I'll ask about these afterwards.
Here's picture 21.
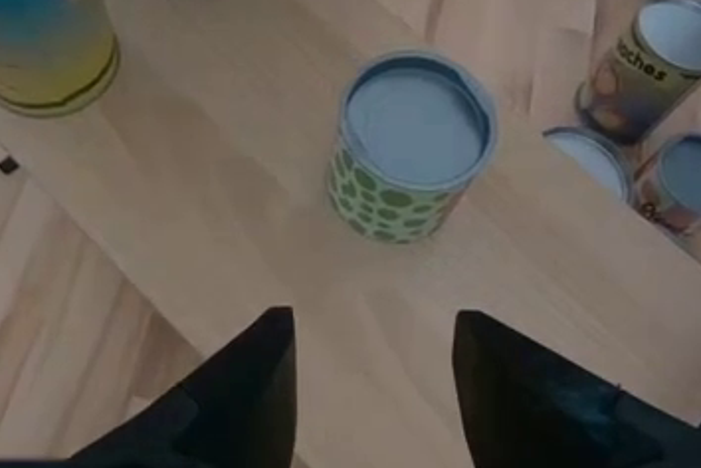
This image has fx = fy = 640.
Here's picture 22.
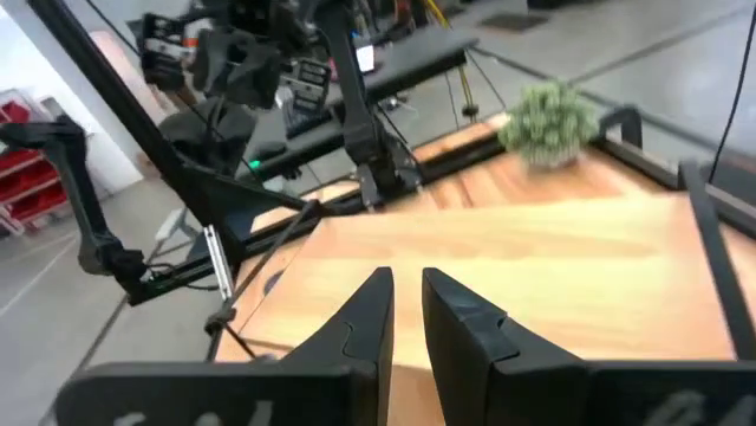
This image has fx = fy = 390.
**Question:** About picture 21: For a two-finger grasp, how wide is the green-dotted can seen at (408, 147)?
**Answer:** approx. 59 millimetres

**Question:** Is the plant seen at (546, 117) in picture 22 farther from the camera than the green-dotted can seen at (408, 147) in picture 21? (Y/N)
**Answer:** Y

